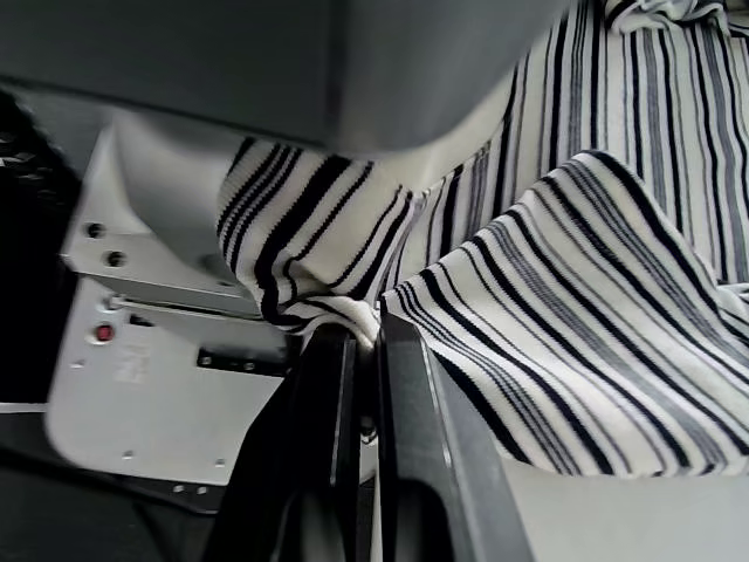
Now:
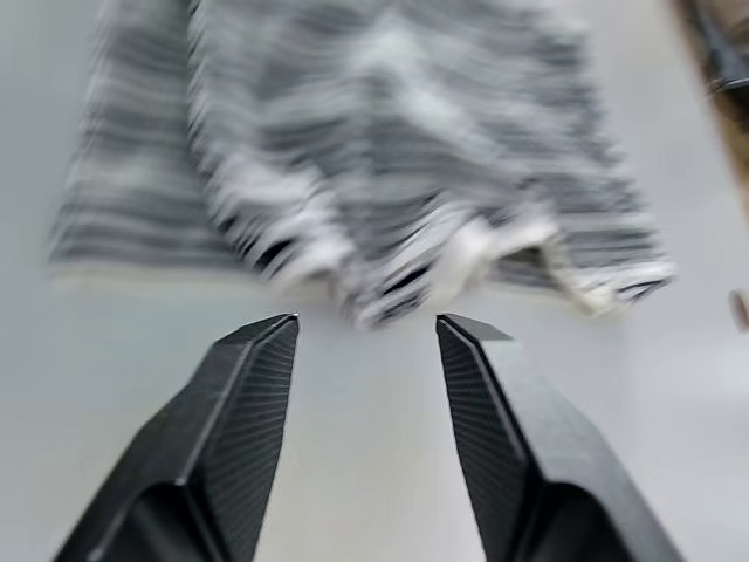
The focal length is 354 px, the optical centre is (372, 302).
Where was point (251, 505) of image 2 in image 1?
on the gripper
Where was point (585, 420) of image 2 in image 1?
on the gripper
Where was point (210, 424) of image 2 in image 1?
on the gripper
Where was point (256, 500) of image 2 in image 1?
on the gripper
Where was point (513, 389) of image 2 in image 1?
on the gripper
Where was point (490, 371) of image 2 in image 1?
on the gripper
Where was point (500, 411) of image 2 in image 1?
on the gripper
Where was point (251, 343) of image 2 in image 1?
on the gripper
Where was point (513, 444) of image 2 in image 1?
on the gripper
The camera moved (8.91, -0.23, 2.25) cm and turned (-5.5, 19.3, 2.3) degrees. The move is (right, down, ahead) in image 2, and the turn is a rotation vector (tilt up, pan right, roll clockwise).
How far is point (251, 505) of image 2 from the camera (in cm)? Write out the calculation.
Match in image 1: it moves with the camera, so can't triangulate
Depth ≈ 6.8 cm
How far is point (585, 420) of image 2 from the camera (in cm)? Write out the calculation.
Match in image 1: it moves with the camera, so can't triangulate
Depth ≈ 5.9 cm
